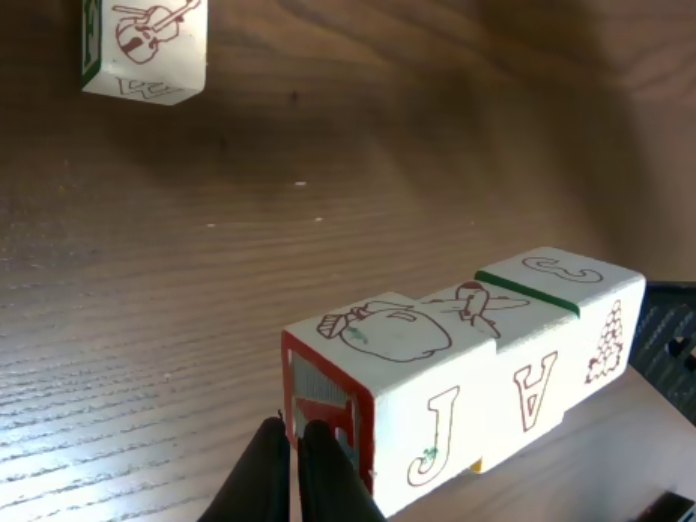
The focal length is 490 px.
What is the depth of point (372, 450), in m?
0.082
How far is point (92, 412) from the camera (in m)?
0.167
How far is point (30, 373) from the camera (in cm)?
15.5
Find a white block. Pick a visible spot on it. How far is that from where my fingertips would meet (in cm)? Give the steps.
Where the fingertips would meet: at (291, 444), depth ≈ 9.5 cm
White block: at (588, 286), depth ≈ 11.5 cm
Forward = object depth − fingertip depth = 11.5 − 9.5 = 2.0 cm
Right of the fingertips ≈ 7.0 cm
Down from the fingertips ≈ -3.0 cm
Straight-line distance = √(forward² + right² + down²) = √(2.0² + 7.0² + (-3.0)²) = 7.9 cm
